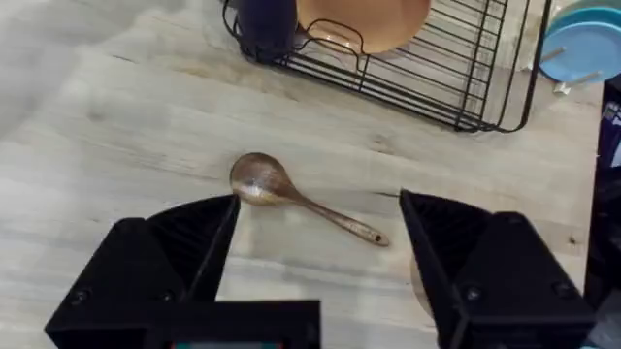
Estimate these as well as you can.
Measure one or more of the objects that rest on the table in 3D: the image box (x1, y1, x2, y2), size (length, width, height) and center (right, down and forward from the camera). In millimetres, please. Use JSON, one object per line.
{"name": "wooden spoon", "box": [230, 153, 389, 246], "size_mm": [235, 65, 17], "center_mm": [0, 49, 485]}

